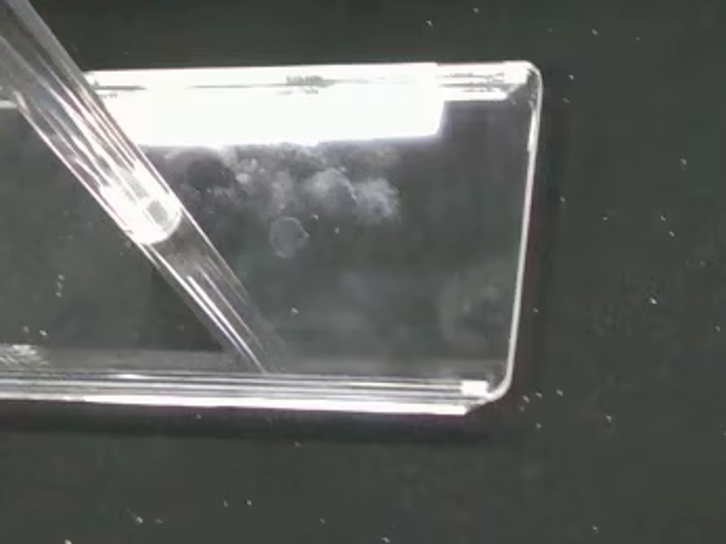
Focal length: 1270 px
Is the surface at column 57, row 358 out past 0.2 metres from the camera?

Yes

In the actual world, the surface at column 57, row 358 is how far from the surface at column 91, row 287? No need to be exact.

0.02 metres

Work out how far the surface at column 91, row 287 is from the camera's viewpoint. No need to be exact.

0.34 metres

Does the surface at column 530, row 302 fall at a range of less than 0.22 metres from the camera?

No

